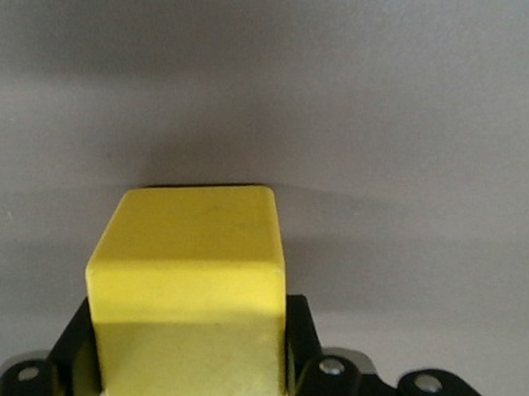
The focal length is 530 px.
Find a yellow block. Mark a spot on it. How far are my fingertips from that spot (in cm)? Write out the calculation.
Where the fingertips would meet: pixel (194, 320), depth ≈ 16.4 cm
Yellow block: pixel (186, 276), depth ≈ 12.9 cm
Forward = object depth − fingertip depth = 12.9 − 16.4 = -3.5 cm
Right of the fingertips ≈ 0.0 cm
Down from the fingertips ≈ -2.4 cm
Total distance = √(forward² + right² + down²) = √((-3.5)² + 0.0² + (-2.4)²) = 4.2 cm
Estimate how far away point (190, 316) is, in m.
0.131
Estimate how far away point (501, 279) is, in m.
0.181
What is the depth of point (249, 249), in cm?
13.5
